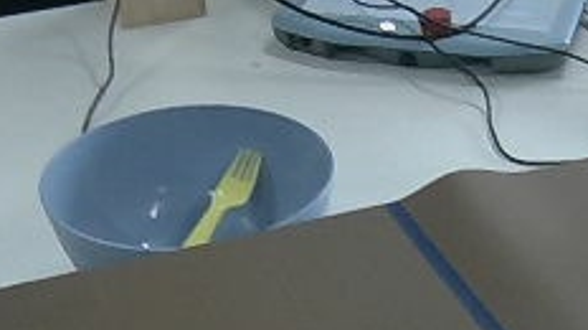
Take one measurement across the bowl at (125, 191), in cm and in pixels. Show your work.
Actual size ≈ 19.2 cm
Edges: (44, 206), (325, 146)
Size in the image = √((325 − 44)² + (206 − 146)²) = 287 px
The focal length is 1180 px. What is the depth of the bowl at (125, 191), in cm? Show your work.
Depth = focal length × actual size / size in the image = 1180 × 19.2 / 287 = 78.9 cm
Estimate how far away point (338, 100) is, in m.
1.073
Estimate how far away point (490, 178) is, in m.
0.743
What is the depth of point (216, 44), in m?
1.189
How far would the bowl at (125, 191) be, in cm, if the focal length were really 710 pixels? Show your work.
Depth = focal length × actual size / size in the image = 710 × 19.2 / 287 = 47.5 cm
